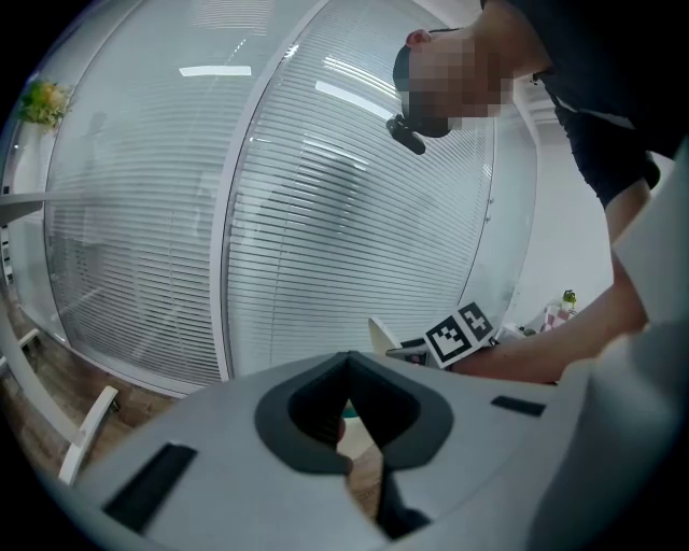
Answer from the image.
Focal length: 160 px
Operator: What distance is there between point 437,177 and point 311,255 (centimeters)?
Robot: 53.3 centimeters.
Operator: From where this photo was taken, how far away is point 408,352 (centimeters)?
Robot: 25.4 centimeters.
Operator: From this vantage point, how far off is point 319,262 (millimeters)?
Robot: 483 millimeters.
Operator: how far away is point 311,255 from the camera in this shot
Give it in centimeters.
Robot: 47.0 centimeters.
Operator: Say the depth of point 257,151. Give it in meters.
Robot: 0.321 meters.
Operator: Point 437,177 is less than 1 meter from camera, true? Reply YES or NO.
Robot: YES.
